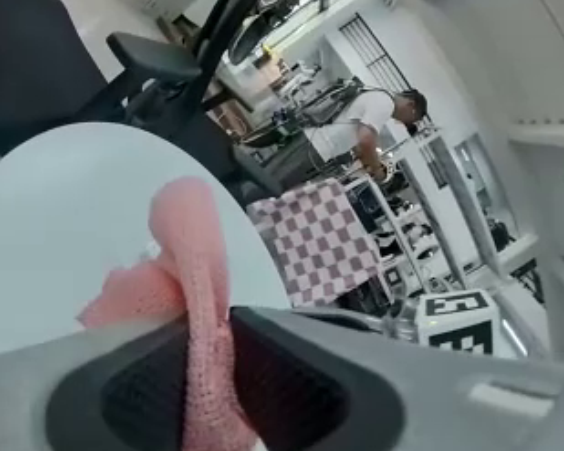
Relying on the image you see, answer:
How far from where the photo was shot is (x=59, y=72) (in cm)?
44.7

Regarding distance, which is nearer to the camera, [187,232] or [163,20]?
[187,232]

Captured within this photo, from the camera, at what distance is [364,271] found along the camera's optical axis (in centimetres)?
163.6

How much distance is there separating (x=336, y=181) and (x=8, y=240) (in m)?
1.649

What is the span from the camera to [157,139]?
0.350m

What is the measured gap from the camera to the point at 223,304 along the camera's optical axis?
0.108 m

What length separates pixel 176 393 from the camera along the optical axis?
0.091 m

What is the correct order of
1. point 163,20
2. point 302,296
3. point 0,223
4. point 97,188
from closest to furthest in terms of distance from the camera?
1. point 0,223
2. point 97,188
3. point 302,296
4. point 163,20

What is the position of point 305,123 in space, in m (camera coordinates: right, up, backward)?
(0.169, 0.652, -1.721)

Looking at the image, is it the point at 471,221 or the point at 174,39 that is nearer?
the point at 174,39

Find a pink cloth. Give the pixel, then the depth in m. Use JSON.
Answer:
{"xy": [192, 302], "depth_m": 0.100}

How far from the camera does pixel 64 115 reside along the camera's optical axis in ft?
1.453

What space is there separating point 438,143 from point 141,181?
3084mm

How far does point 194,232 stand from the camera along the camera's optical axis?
0.109 metres

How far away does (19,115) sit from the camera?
0.337 meters

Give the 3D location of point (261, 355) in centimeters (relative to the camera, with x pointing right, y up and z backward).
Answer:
(-0.6, -4.5, -9.4)

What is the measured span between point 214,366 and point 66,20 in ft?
3.100

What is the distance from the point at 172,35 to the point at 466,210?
13.111ft
